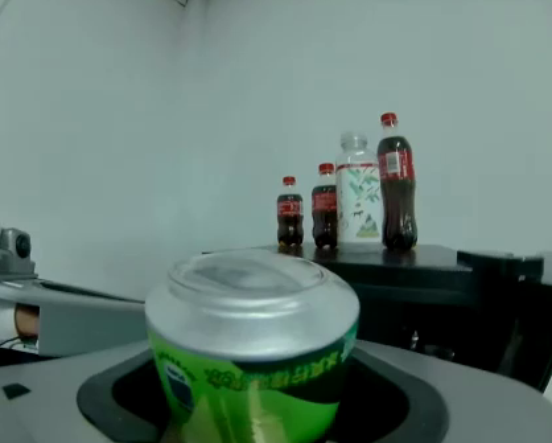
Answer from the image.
depth of the point at (285,115) (mm) ... 678
depth of the can near (254,357) (mm) ... 52
depth of the point at (192,73) (mm) ... 912
depth of the point at (392,164) (mm) ... 307
depth of the point at (354,249) (mm) ... 267
depth of the point at (213,172) (mm) ... 826
the point at (362,185) observed depth (mm) ... 266
